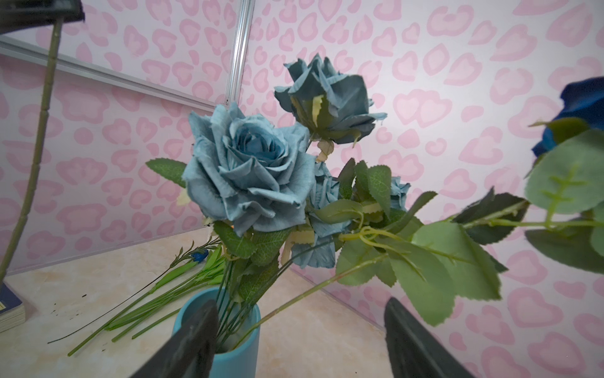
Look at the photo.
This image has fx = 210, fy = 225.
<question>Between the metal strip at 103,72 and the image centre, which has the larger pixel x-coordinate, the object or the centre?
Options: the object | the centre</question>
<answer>the centre</answer>
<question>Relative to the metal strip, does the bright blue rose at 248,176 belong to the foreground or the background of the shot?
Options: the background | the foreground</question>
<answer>the foreground</answer>
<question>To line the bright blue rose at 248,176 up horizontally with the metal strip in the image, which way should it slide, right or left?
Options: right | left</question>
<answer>left</answer>
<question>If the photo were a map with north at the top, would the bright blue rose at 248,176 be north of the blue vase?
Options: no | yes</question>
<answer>yes</answer>
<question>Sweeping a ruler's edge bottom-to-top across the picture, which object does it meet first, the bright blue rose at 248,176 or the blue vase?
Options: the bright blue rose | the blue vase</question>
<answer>the blue vase</answer>
